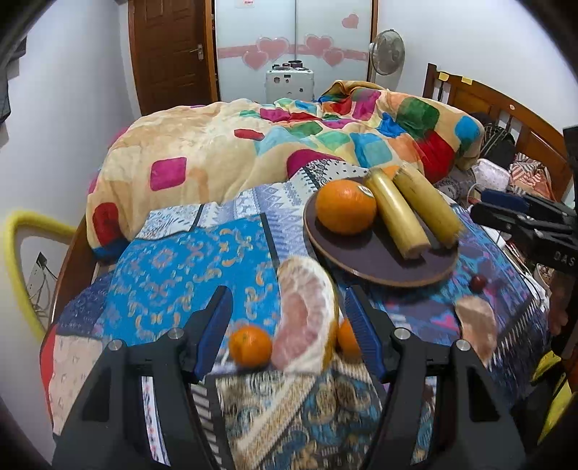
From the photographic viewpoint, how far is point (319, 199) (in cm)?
22.4

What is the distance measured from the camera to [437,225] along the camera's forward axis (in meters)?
0.20

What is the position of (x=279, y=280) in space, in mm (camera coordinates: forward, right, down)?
(208, -10, 45)

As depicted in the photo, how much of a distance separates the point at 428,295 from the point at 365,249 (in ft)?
0.28

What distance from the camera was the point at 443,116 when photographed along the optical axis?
0.49 meters

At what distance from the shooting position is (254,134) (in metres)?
0.55

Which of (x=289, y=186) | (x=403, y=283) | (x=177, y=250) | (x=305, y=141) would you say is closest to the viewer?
(x=403, y=283)

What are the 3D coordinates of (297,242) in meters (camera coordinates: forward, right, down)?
(0.247, 0.008, 0.011)

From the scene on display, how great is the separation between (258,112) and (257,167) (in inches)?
19.69

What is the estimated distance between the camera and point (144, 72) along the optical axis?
5.055ft

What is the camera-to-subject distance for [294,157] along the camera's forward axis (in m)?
0.42

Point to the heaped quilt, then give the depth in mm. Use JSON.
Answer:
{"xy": [253, 145], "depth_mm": 497}

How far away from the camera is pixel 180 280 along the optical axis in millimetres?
211

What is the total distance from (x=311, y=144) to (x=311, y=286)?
425mm

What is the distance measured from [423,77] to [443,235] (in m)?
1.79

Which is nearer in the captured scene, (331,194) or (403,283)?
(403,283)

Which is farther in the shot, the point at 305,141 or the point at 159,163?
the point at 305,141

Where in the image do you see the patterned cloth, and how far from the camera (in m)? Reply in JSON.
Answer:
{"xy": [173, 268], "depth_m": 0.222}

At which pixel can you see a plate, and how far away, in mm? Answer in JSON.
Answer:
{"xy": [365, 266], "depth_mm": 205}

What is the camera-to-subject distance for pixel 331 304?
0.17m
